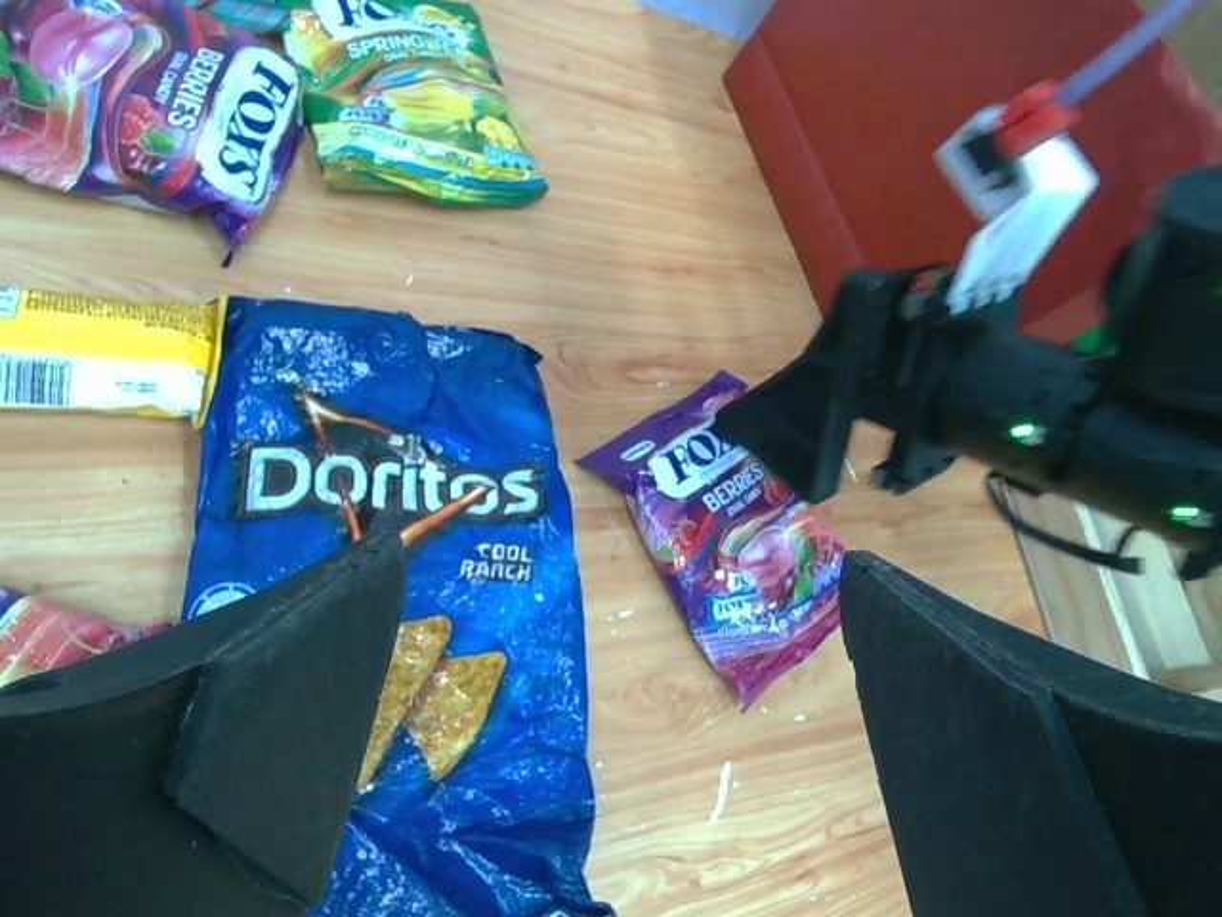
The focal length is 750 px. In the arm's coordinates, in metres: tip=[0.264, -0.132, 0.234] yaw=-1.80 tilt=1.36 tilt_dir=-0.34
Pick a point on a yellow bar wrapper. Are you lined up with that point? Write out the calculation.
Yellow bar wrapper: pixel (105, 354)
Where the gripper would land if lowered vertically: (400, 693)
Error right in the image ≈ -0.140 m
Error up in the image ≈ 0.122 m
Image right, in the arm's axes = (cos(yaw), sin(yaw)) = (cos(-1.80), sin(-1.80)) = (-0.227, -0.974)
Image up, in the arm's axes = (-sin(yaw), cos(yaw)) = (0.974, -0.227)
Move = error right × image right + error up × image up = -0.140 × (-0.227, -0.974) + 0.122 × (0.974, -0.227) = (0.151, 0.109) m
Target = tip + move = (0.264, -0.132) + (0.151, 0.109) = (0.415, -0.023) m
Distance to move = √(0.151² + 0.109²) = 0.186 m
Lined up (within 0.02 m)? 0.186 ≥ 0.02, so no
